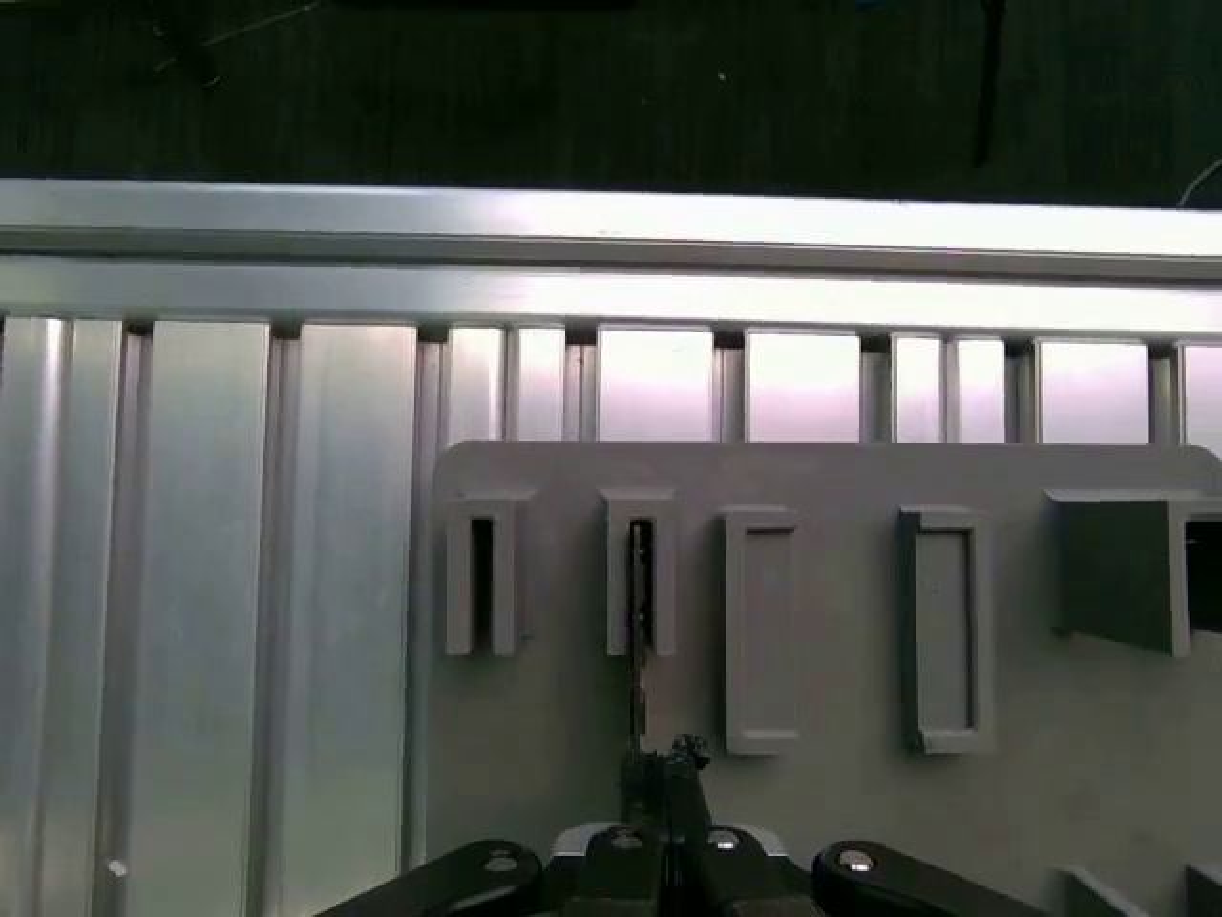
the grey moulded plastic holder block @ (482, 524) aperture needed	1.6 centimetres
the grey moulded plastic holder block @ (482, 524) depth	17.5 centimetres
